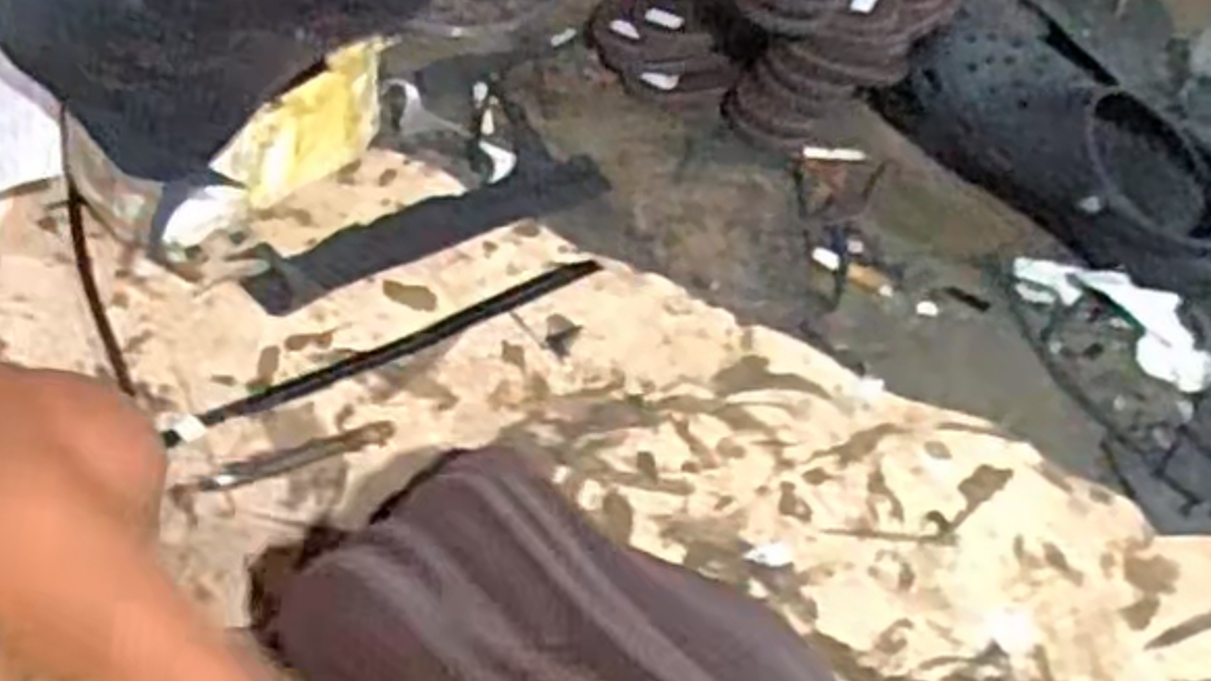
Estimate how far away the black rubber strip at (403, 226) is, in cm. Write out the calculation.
Edges: (249, 294), (597, 167)
Physical size ~ 23.7 cm
Size in pixels = sqrt((597 - 249)**2 + (294 - 167)**2) = 370 px
Focal length ~ 1300 px
Depth = focal length * physical size / size in pixels = 1300 * 23.7 / 370 = 83.3 cm
